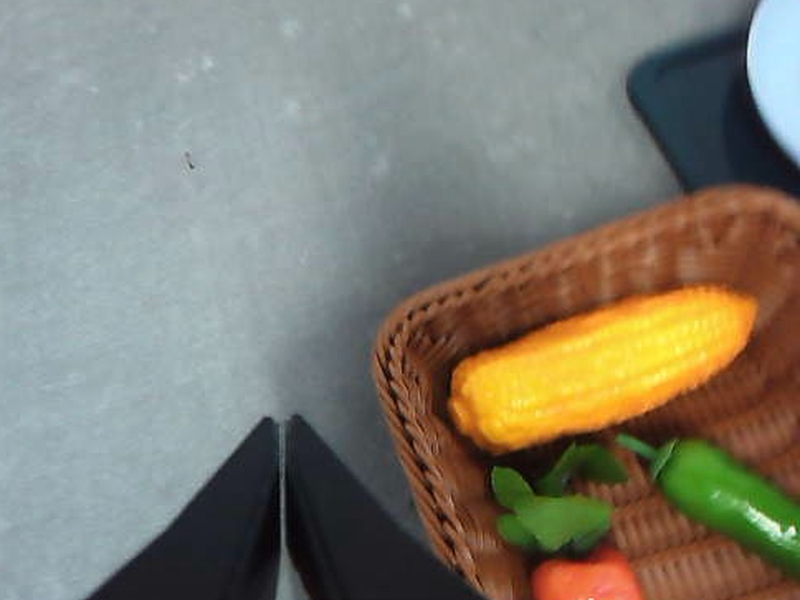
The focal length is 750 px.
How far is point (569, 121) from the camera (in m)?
0.443
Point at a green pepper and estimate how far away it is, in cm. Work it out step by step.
Position in the image: (698, 476)
Opposite edges: (699, 521), (739, 461)
Span in pixels = √((739 - 699)² + (521 - 461)²) = 72 px
True span ≈ 2.9 cm
Distance from the camera = focal length · true span / span in pixels = 750 · 2.9 / 72 = 30.2 cm
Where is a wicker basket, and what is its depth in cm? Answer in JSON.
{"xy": [713, 594], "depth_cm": 30.9}
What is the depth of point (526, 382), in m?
0.315
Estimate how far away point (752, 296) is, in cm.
33.9
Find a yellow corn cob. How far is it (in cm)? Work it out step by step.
Position in the image: (589, 371)
Opposite edges: (453, 417), (754, 316)
Span in pixels = √((754 - 453)² + (417 - 316)²) = 317 px
True span ≈ 13.5 cm
Distance from the camera = focal length · true span / span in pixels = 750 · 13.5 / 317 = 31.9 cm
